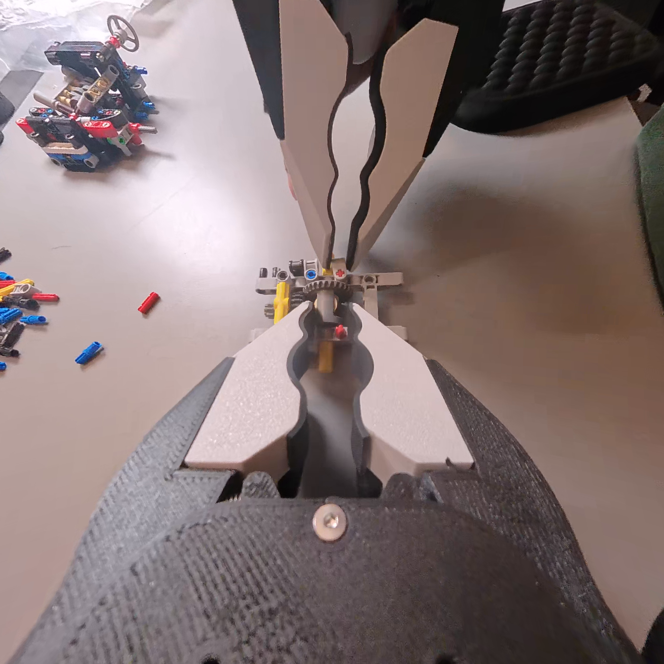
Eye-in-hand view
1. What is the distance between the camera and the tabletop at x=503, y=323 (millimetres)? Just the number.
163
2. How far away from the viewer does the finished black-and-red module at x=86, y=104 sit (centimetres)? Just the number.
22.0
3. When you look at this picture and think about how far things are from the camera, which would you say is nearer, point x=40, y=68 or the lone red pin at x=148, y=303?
lone red pin at x=148, y=303
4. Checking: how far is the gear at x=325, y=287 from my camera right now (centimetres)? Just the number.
14.9
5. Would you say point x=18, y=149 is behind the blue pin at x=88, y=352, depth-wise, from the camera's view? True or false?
True.
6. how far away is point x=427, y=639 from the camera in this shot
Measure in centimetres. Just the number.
3.8
